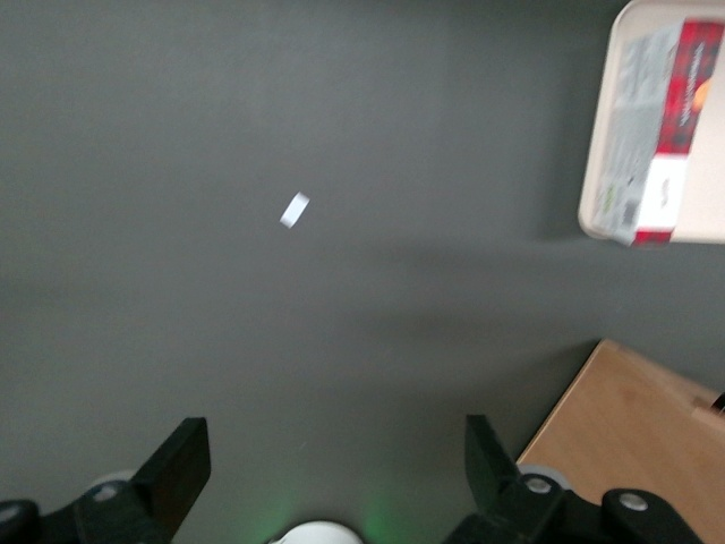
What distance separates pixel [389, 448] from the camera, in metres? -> Somewhere near 0.657 metres.
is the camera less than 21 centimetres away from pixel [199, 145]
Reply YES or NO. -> NO
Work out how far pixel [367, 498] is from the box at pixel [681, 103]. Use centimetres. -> Close to 64.9 centimetres.
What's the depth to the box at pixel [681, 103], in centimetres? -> Approximately 41.7 centimetres.
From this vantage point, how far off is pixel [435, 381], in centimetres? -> The depth is 62.3 centimetres.
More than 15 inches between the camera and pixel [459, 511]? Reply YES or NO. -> YES
